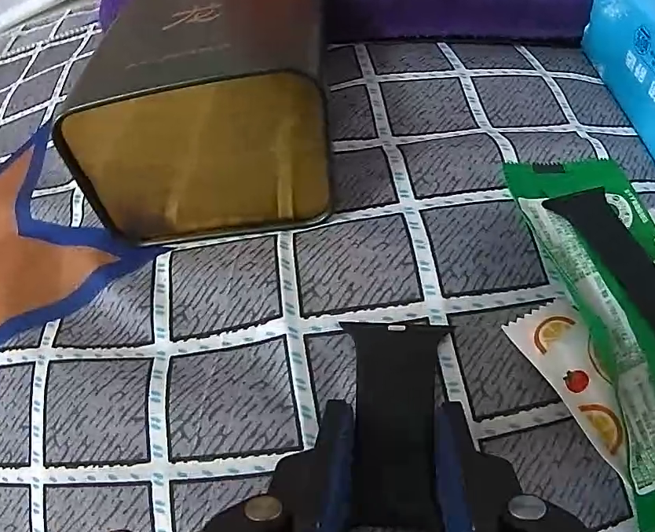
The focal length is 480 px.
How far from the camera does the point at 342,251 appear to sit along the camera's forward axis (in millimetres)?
155

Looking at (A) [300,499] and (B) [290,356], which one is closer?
(A) [300,499]

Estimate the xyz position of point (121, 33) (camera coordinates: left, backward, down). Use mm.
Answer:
(71, -138, -77)

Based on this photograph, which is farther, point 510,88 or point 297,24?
point 510,88

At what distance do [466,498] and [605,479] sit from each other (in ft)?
0.197

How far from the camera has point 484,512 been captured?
0.241 ft

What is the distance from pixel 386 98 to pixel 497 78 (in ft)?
0.185

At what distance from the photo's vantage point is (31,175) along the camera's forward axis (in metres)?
0.192

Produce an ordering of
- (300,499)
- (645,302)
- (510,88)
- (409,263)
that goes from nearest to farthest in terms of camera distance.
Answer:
(300,499) → (645,302) → (409,263) → (510,88)

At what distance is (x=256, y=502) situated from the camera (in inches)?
3.10

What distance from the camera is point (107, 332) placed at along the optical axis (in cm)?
14.5

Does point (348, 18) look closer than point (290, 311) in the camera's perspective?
No

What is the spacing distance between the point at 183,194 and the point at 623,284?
137 mm

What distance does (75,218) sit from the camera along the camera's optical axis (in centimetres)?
17.3

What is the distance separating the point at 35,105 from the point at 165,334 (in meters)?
0.184

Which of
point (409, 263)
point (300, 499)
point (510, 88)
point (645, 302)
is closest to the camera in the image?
point (300, 499)

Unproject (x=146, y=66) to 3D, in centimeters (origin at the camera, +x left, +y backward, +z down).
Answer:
(5.2, -12.1, -5.6)

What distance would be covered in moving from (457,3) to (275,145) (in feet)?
0.464

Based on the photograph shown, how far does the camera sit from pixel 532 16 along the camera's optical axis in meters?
0.208

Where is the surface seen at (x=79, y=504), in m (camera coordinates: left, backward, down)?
(0.073, -0.112, 0.065)

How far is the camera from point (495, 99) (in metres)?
0.197

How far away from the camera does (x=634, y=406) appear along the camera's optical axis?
106mm

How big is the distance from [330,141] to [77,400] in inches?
4.26
